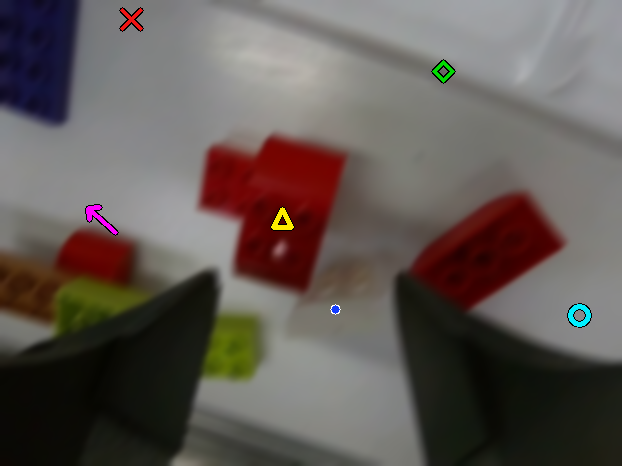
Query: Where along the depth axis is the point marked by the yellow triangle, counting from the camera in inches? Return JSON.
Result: {"estimate_in": 6.1}
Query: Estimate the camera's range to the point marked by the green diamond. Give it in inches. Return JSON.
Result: {"estimate_in": 6.6}
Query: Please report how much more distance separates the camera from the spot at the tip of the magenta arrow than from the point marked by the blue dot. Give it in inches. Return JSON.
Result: {"estimate_in": 1.3}
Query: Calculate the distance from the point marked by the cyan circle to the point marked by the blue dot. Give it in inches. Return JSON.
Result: {"estimate_in": 5.2}
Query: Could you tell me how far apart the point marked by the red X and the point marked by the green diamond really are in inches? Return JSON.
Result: {"estimate_in": 5.8}
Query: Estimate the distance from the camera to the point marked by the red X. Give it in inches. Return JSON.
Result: {"estimate_in": 7.1}
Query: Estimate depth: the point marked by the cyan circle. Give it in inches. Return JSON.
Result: {"estimate_in": 7.9}
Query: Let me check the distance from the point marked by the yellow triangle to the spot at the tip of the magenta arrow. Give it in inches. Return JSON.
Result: {"estimate_in": 5.1}
